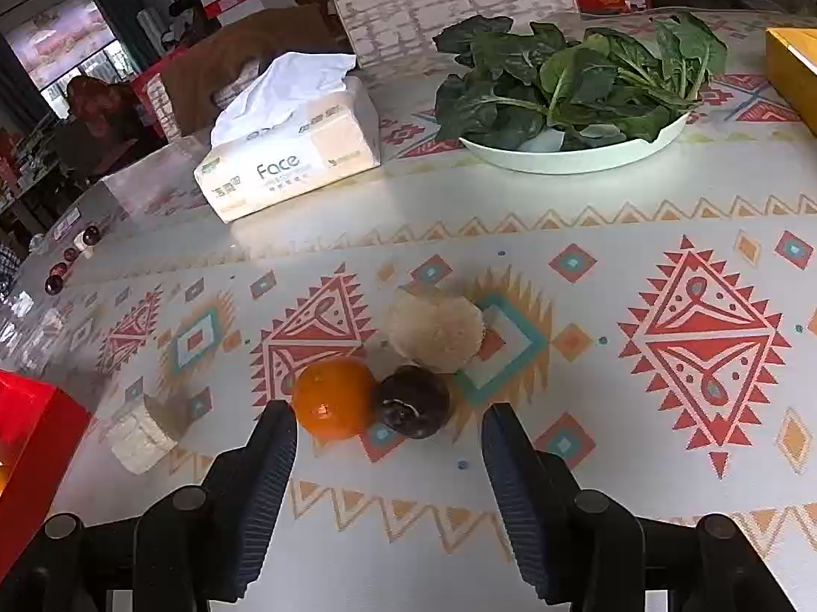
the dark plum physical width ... 29 mm
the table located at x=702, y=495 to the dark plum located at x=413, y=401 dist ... 107 mm
